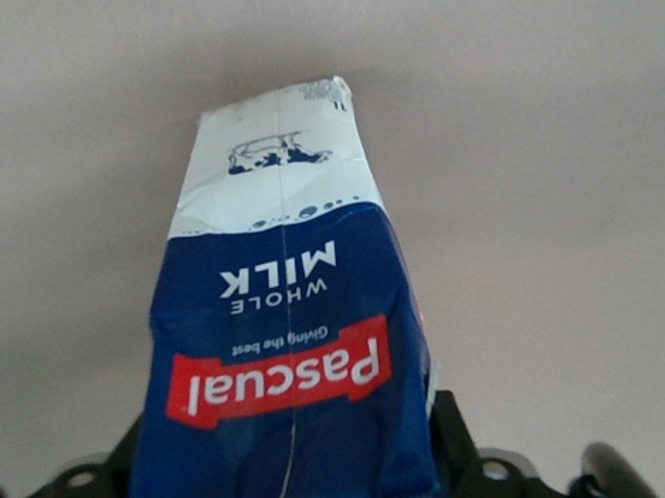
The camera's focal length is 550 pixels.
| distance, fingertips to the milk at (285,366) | 3.8 centimetres |
